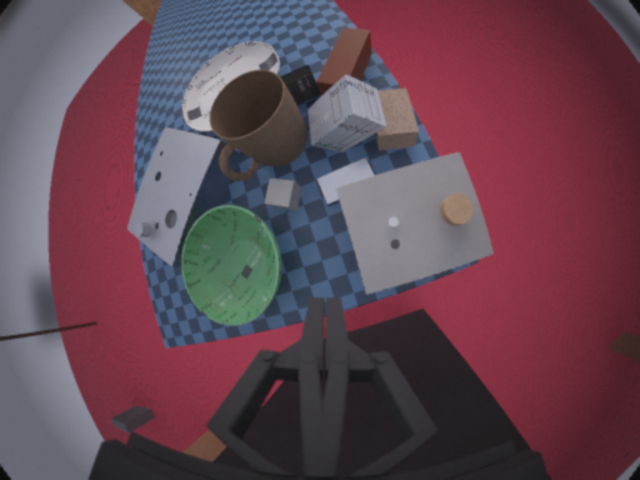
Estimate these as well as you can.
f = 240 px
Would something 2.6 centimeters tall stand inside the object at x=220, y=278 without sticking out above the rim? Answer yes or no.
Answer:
Yes
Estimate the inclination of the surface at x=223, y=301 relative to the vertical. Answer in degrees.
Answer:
About 40 degrees
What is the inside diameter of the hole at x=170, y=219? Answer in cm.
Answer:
About 2.6 centimeters
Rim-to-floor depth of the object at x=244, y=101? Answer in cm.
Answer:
About 10.0 centimeters
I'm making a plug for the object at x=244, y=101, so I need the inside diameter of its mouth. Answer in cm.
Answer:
About 8.7 centimeters
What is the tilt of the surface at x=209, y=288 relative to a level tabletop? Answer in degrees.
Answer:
About 51 degrees
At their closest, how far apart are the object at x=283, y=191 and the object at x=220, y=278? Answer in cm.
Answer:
About 1.8 centimeters
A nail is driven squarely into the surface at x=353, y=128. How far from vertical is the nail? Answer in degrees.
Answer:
About 90 degrees
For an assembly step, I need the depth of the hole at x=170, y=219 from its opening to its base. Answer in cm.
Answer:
About 1.0 centimeters
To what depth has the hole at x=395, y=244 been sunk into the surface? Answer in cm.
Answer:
About 0.8 centimeters
